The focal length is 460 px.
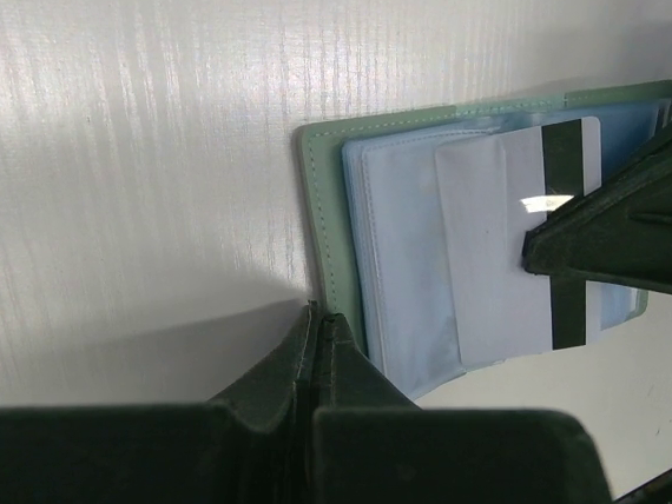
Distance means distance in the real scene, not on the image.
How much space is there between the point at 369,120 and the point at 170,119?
0.058m

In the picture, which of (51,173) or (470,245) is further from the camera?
(470,245)

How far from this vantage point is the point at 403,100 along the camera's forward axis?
0.150 meters

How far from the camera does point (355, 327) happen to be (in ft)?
0.507

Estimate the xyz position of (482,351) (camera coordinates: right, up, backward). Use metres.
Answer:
(0.055, -0.037, -0.169)

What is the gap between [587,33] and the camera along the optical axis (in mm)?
179

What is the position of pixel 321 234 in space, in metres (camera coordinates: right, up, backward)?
(-0.005, 0.005, -0.146)

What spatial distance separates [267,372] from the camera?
0.307ft

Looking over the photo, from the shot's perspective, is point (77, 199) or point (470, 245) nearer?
point (77, 199)

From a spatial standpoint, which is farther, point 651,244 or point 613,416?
point 613,416

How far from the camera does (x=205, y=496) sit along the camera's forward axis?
0.112ft

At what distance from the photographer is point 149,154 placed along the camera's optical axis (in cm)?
12.2

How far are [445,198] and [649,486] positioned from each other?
0.274m

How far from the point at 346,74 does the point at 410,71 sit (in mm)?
23

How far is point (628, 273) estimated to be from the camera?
15.1 cm

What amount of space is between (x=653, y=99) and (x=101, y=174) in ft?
0.689

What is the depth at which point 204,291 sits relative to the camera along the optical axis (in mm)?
135

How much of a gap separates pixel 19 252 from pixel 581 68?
201mm

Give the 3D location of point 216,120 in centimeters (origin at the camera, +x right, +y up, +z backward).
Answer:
(-3.3, 3.6, -12.7)

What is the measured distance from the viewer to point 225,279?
137mm

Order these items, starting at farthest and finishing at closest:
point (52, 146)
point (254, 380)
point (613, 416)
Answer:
point (613, 416), point (52, 146), point (254, 380)

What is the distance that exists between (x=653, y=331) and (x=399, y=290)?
0.178m

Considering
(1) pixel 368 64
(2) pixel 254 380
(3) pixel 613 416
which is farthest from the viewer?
(3) pixel 613 416
